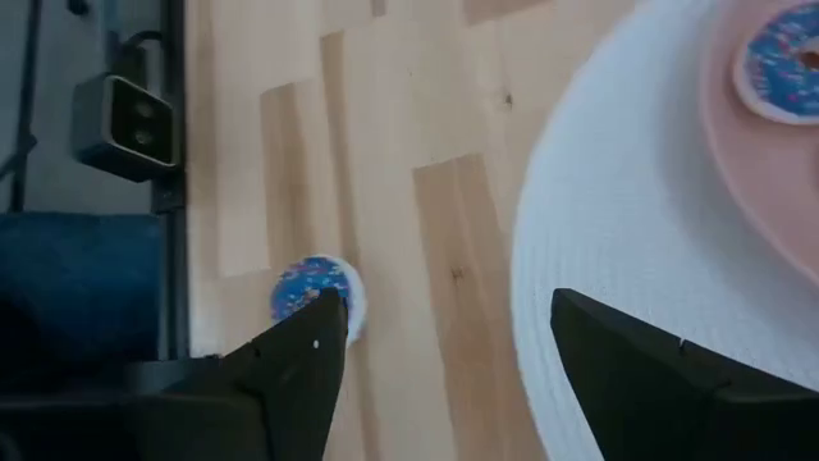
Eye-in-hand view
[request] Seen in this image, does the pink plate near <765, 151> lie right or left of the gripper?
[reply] right
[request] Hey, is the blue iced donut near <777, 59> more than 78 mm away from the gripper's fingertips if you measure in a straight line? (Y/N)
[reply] Y.
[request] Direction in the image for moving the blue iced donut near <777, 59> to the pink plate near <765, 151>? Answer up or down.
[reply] down
